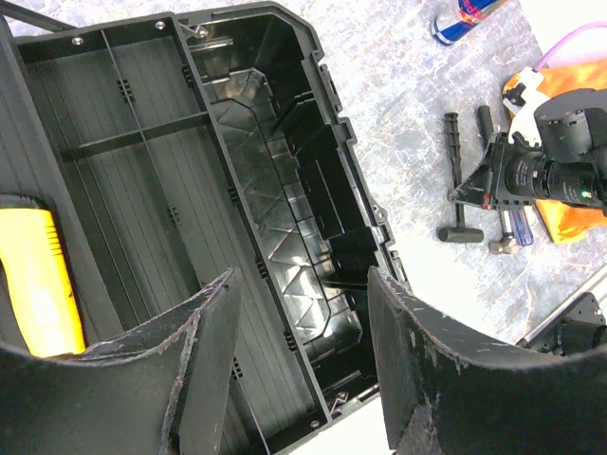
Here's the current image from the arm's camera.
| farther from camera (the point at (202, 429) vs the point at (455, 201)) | The point at (455, 201). |
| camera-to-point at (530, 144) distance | 472 millimeters. |
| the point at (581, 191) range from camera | 387 millimeters. |
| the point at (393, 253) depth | 410 millimeters. |
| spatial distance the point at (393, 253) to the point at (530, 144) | 243 millimeters. |
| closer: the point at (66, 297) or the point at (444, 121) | The point at (66, 297). |
